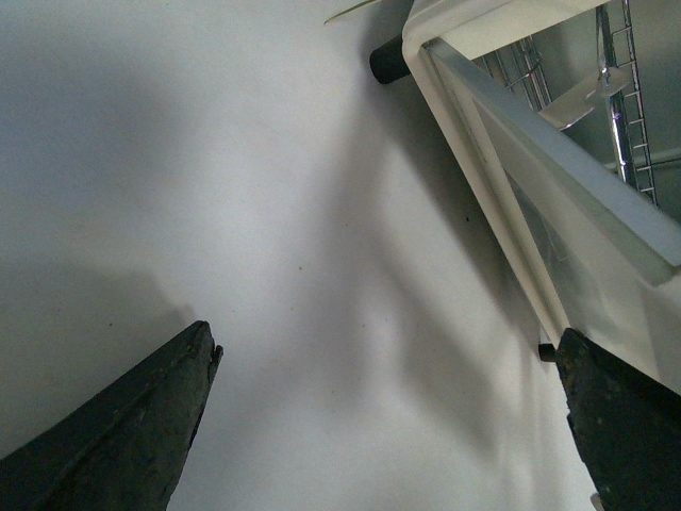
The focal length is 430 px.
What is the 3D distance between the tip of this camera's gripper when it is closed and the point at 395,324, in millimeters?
95

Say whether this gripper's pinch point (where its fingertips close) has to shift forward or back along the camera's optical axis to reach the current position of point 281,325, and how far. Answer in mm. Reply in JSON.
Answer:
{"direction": "forward", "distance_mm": 33}

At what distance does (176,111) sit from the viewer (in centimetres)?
11.5

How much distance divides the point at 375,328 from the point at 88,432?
0.13m

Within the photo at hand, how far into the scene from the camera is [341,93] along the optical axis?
18.7cm

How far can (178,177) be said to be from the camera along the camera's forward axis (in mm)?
112

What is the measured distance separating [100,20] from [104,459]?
0.10m

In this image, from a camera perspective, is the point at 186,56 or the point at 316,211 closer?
the point at 186,56

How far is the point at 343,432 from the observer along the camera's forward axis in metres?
0.15

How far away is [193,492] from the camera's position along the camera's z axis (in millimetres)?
101

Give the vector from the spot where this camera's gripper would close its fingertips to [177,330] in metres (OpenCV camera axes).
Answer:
(-0.051, -0.001, 0.003)

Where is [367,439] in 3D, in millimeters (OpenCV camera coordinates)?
(11, 69, 164)

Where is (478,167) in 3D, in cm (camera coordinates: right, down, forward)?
(7.0, -4.7, 21.4)

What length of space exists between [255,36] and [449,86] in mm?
83

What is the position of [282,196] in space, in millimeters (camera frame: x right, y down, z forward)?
(-20, -22, 145)

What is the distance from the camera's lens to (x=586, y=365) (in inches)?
3.44

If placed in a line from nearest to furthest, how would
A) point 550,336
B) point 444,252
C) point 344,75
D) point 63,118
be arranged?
1. point 63,118
2. point 344,75
3. point 444,252
4. point 550,336

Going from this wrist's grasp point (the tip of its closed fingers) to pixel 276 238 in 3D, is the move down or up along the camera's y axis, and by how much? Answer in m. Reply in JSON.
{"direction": "up", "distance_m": 0.026}

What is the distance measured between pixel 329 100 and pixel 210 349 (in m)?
0.12

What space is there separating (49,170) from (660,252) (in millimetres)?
139

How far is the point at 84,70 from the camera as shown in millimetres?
96

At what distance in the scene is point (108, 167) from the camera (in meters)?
0.10

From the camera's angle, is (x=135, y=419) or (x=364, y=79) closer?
(x=135, y=419)

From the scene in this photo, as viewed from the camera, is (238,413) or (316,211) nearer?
(238,413)

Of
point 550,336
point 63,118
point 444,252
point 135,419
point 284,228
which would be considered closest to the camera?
point 135,419

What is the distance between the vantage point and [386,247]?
0.20 metres

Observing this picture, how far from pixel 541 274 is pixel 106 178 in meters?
0.25
